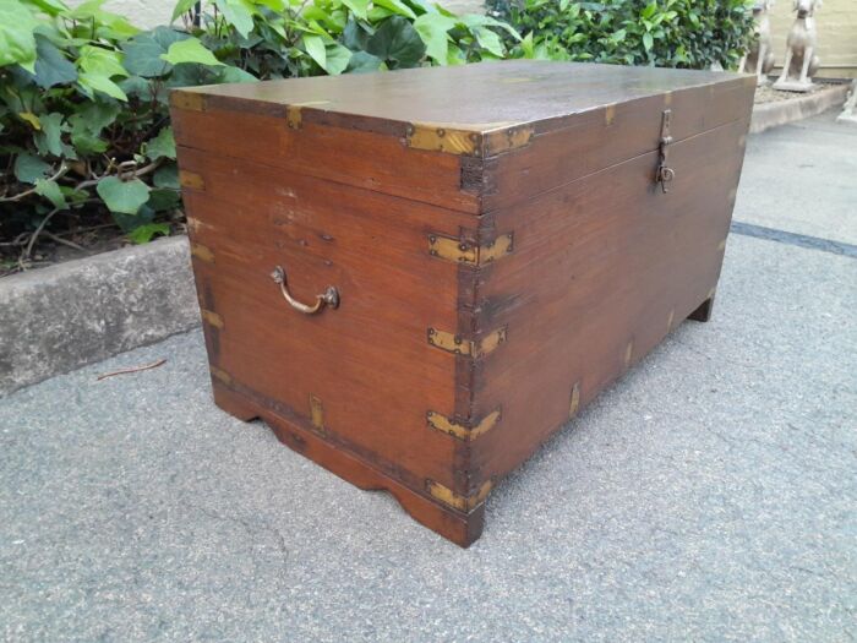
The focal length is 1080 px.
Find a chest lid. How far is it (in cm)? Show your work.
Pixel: (495, 109)
Endpoints: (172, 104), (749, 104)
Apparent span = 749 − 172 = 577 px
Actual span ≈ 90.9 cm
Depth = focal length × actual span ÷ apparent span = 1080 × 90.9 ÷ 577 = 170.1 cm
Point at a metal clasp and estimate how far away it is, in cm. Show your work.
Pixel: (664, 153)
Endpoints: (664, 192), (666, 109)
Apparent span = √((666 − 664)² + (192 − 109)²) = 83 px
Actual span ≈ 14.1 cm
Depth = focal length × actual span ÷ apparent span = 1080 × 14.1 ÷ 83 = 183.5 cm
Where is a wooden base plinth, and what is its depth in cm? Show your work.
Pixel: (356, 469)
Endpoints: (212, 383), (479, 535)
Apparent span = √((479 − 212)² + (535 − 383)²) = 307 px
Actual span ≈ 49.7 cm
Depth = focal length × actual span ÷ apparent span = 1080 × 49.7 ÷ 307 = 174.8 cm
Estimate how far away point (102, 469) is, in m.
1.79
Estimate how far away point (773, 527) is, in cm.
167.9
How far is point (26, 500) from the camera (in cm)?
171.5
